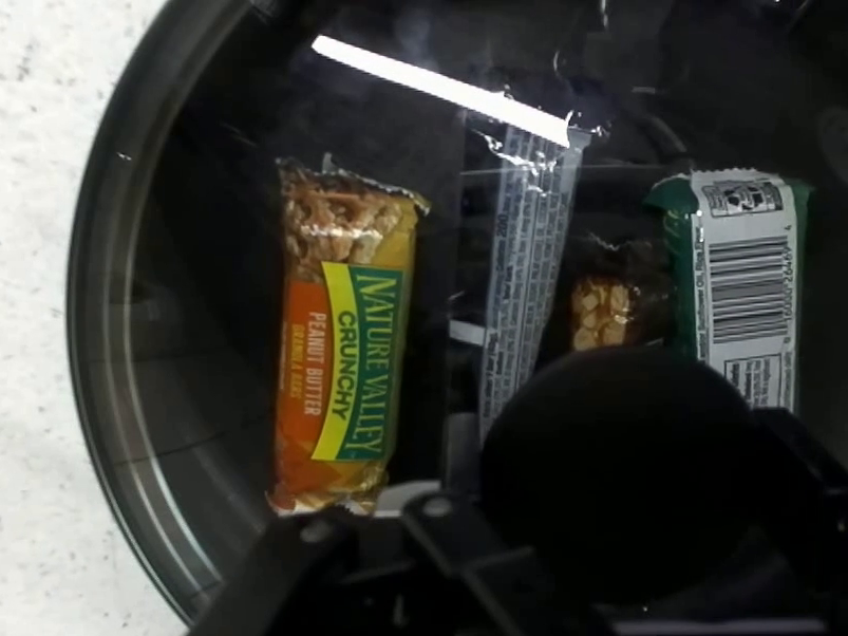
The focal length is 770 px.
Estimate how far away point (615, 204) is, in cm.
25.4
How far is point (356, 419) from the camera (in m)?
0.253
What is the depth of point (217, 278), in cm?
25.8
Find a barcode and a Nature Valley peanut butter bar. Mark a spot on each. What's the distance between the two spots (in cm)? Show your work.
Barcode: at (748, 278), depth ≈ 24.4 cm
Nature Valley peanut butter bar: at (349, 218), depth ≈ 23.6 cm
Difference across the image ≈ 12.6 cm
Depth difference = 24.4 - 23.6 = 0.8 cm
Total distance = √(difference across the image² + depth difference²) = √(12.6² + 0.8²) = 12.6 cm
